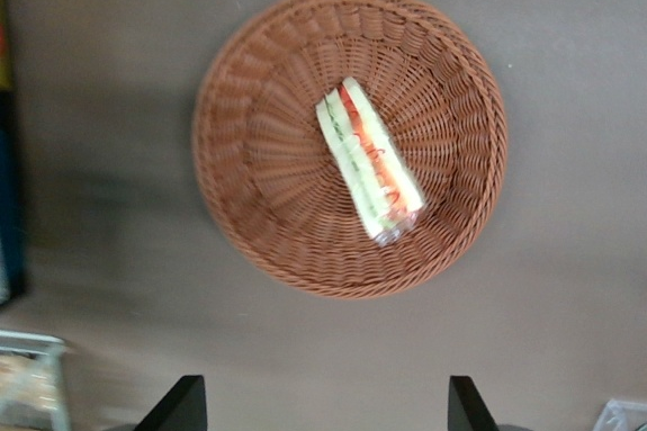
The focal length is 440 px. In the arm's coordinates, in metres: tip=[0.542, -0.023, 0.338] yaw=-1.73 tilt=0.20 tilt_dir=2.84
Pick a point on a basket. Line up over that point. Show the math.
Basket: pixel (259, 194)
Spot straight below the gripper: (358, 184)
Error right in the image: about -0.106 m
Error up in the image: about -0.009 m
Image right, in the arm's axes = (cos(yaw), sin(yaw)) = (cos(-1.73), sin(-1.73)) = (-0.159, -0.987)
Image up, in the arm's axes = (-sin(yaw), cos(yaw)) = (0.987, -0.159)
Move = error right * image right + error up * image up = -0.106 * (-0.159, -0.987) + (-0.009) * (0.987, -0.159) = (0.008, 0.106) m
Goal = tip + move = (0.542, -0.023) + (0.008, 0.106) = (0.550, 0.083) m
Length of the move = sqrt(0.008^2 + 0.106^2) = 0.106 m
Lined up before moving (within 0.02 m)? 0.106 >= 0.02, so no
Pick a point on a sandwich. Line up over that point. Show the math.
Sandwich: pixel (369, 160)
Spot straight below the gripper: (358, 184)
Error right in the image: about 0.013 m
Error up in the image: about 0.041 m
Image right, in the arm's axes = (cos(yaw), sin(yaw)) = (cos(-1.73), sin(-1.73)) = (-0.159, -0.987)
Image up, in the arm's axes = (-sin(yaw), cos(yaw)) = (0.987, -0.159)
Move = error right * image right + error up * image up = 0.013 * (-0.159, -0.987) + 0.041 * (0.987, -0.159) = (0.038, -0.019) m
Goal = tip + move = (0.542, -0.023) + (0.038, -0.019) = (0.580, -0.042) m
Length of the move = sqrt(0.038^2 + (-0.019)^2) = 0.042 m
Lined up before moving (within 0.02 m)? 0.042 >= 0.02, so no
